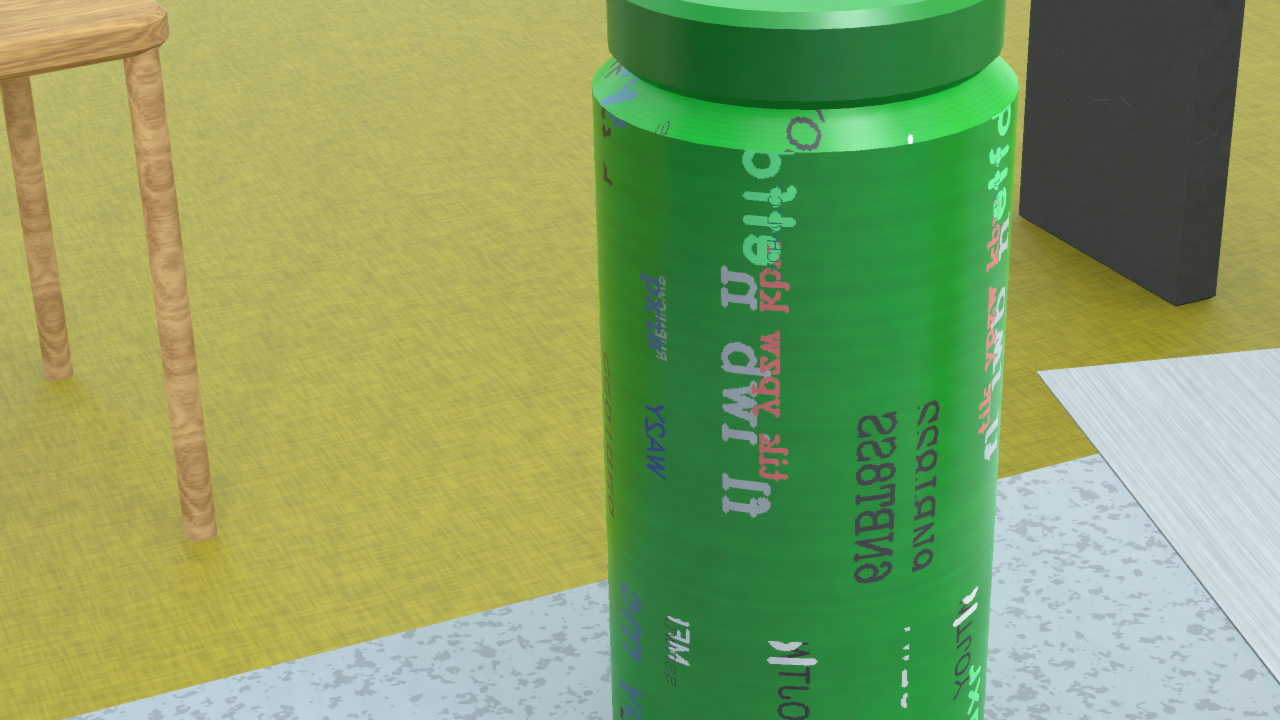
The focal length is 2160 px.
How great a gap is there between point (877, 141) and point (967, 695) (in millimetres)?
111

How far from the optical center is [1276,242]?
2387mm

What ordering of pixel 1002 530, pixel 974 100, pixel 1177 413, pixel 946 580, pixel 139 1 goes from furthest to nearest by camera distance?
pixel 139 1, pixel 1177 413, pixel 1002 530, pixel 946 580, pixel 974 100

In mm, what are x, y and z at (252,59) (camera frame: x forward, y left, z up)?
(3079, 551, 428)

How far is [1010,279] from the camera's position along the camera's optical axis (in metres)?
2.311

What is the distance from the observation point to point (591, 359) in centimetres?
215.4

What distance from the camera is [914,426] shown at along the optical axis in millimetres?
345

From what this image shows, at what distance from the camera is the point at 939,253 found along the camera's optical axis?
334mm

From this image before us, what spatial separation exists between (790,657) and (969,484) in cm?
4.1

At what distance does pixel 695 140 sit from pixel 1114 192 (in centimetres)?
203.1

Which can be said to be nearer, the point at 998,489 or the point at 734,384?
the point at 734,384

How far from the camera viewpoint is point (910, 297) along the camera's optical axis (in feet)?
1.097

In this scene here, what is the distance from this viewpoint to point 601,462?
1.957 meters

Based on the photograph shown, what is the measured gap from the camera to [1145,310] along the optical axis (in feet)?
7.320

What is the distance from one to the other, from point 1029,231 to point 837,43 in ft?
7.077

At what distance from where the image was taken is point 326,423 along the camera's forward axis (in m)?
2.040

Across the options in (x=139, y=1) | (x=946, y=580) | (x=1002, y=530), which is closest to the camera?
(x=946, y=580)

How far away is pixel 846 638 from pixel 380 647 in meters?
0.121

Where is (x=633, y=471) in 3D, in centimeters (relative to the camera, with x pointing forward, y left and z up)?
(36.2, 0.1, -1.9)

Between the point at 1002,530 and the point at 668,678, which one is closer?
the point at 668,678

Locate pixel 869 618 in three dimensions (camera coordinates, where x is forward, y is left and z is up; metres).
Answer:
(0.357, -0.038, -0.043)

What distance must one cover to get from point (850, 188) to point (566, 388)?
1.776m
